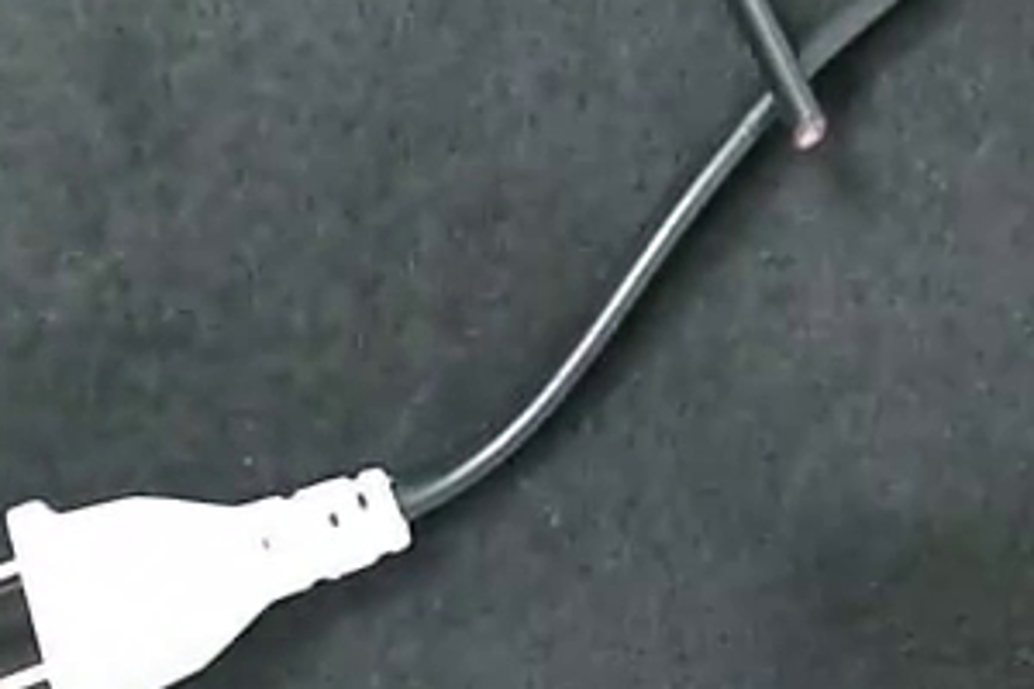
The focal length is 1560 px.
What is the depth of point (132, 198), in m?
0.169
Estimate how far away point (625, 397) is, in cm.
16.4
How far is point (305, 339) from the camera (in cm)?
16.7
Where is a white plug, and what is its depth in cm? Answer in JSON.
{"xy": [143, 583], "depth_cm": 16.0}
